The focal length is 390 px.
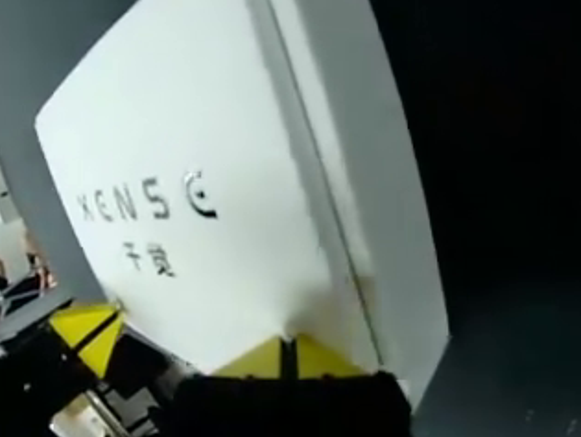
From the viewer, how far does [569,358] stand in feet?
0.337

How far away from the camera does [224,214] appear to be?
101 mm

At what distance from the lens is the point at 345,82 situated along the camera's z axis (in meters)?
0.086

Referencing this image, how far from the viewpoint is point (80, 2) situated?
7.42 inches

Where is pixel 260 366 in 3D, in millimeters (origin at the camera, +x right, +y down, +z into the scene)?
(-7, 37, 92)

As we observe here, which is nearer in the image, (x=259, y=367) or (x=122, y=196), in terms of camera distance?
(x=259, y=367)

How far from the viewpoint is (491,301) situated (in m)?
0.115

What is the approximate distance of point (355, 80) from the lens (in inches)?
3.50

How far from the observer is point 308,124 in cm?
8.3

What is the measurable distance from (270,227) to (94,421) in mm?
3526

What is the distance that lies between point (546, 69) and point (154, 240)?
136mm

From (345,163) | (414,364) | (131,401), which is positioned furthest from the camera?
(131,401)

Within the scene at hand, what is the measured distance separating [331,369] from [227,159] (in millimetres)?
58

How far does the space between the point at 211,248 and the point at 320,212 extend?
0.041m

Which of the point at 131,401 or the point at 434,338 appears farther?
the point at 131,401

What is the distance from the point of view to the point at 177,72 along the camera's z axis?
0.297 ft

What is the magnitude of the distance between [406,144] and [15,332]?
6.172ft

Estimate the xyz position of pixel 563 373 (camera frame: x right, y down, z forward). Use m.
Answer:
(0.098, 0.058, 0.106)

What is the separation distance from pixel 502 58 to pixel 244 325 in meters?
0.109

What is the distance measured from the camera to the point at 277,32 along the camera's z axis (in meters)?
0.078

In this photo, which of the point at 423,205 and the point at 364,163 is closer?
the point at 364,163

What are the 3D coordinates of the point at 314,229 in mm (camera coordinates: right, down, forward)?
(5, 3, 86)

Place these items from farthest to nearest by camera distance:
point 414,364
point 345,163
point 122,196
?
point 122,196 → point 414,364 → point 345,163
